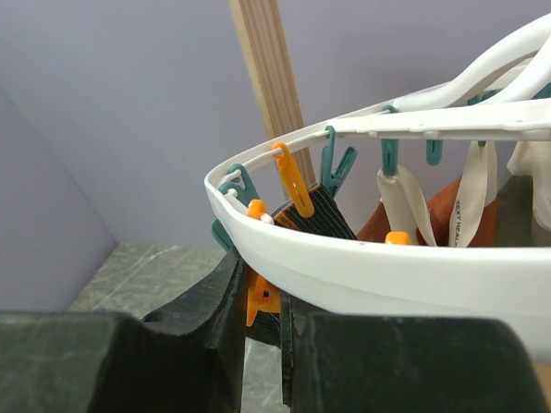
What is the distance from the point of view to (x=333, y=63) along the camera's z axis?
46.7 centimetres

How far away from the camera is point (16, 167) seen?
74.2cm

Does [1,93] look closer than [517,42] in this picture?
No

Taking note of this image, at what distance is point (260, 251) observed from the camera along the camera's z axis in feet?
0.363

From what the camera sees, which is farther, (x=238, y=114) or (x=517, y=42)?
(x=238, y=114)

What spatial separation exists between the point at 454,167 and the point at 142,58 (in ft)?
1.625

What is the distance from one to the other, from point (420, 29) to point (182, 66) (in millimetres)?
343

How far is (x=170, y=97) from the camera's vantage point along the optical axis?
1.986 ft

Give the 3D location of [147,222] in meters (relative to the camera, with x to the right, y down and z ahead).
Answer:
(-0.310, 0.038, 0.880)

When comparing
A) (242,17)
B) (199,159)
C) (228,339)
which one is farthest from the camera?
(199,159)

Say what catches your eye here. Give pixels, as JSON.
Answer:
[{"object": "orange plastic peg", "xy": [259, 298]}]

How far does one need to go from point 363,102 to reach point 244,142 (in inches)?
8.68

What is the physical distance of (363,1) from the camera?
0.410 meters

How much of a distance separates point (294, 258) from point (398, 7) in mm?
408

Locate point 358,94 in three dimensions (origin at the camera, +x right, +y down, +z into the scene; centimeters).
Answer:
(11.0, -14.9, 48.2)

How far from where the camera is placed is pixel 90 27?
0.563 m

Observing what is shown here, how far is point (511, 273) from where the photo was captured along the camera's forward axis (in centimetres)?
6.5

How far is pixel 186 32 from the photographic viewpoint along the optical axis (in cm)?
51.7
